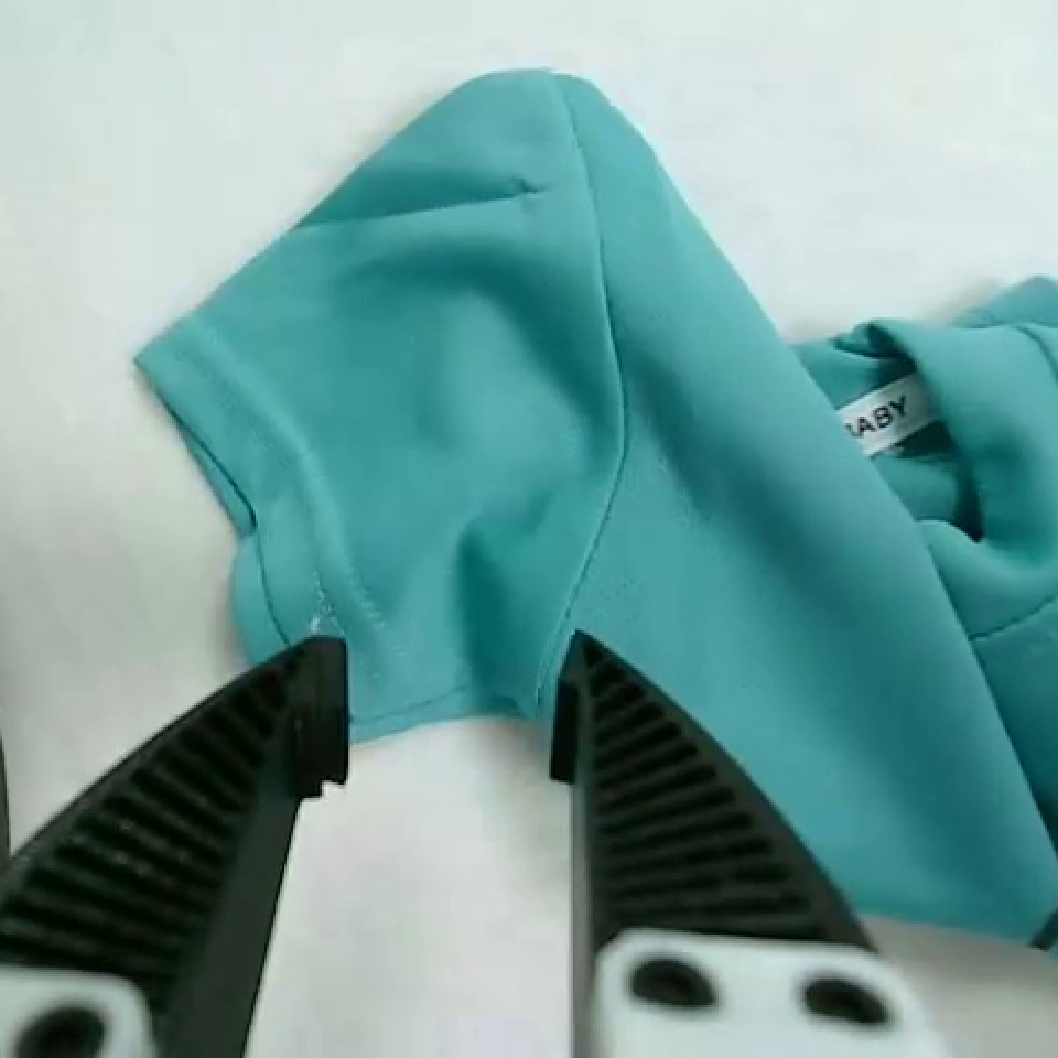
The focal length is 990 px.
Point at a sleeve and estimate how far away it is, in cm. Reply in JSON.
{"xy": [391, 395], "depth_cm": 20.0}
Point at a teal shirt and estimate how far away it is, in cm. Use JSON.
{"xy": [494, 417], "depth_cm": 19.4}
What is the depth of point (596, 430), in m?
0.192
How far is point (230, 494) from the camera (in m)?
0.207
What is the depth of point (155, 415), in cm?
21.2
